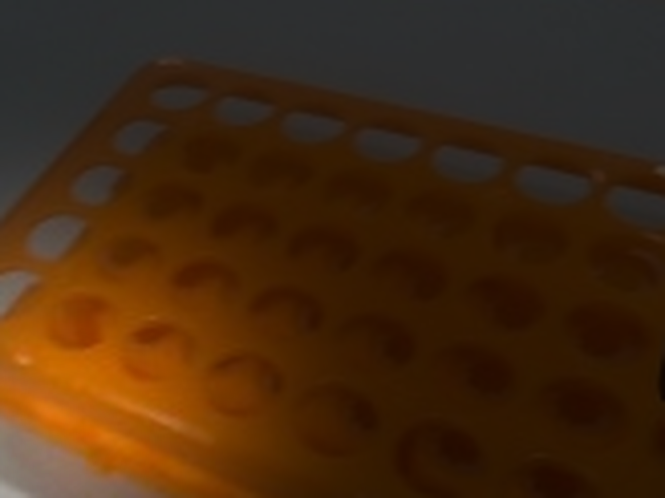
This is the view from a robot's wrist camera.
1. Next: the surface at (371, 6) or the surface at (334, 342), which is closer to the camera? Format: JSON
{"answer": "surface at (334, 342)"}
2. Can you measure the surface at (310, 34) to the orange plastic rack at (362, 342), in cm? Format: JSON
{"answer_cm": 20}
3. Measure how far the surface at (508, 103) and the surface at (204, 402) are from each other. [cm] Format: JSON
{"answer_cm": 19}
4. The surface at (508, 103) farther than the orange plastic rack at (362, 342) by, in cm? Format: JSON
{"answer_cm": 13}
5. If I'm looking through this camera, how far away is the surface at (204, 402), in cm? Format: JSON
{"answer_cm": 20}
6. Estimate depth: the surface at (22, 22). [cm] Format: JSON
{"answer_cm": 39}
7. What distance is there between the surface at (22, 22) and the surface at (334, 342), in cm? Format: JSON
{"answer_cm": 27}
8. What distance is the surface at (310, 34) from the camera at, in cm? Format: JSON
{"answer_cm": 38}
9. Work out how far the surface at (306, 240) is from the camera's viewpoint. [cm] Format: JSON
{"answer_cm": 23}
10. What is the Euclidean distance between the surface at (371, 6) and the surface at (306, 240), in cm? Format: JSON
{"answer_cm": 19}
